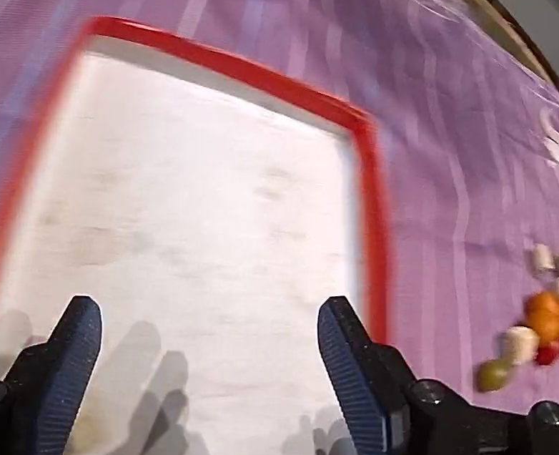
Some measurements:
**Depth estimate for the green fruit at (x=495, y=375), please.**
11.4 in

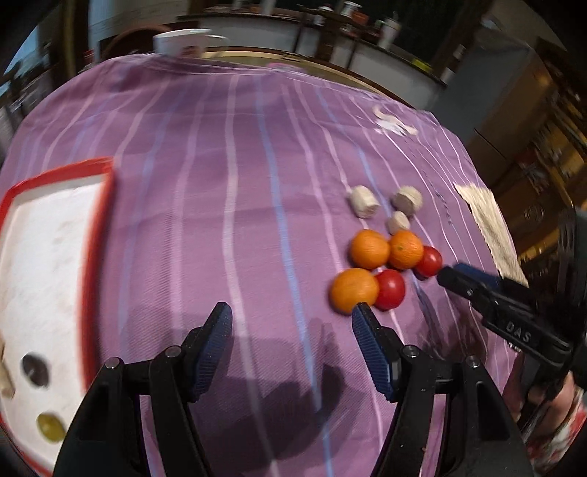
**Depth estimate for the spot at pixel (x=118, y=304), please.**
4.9 in

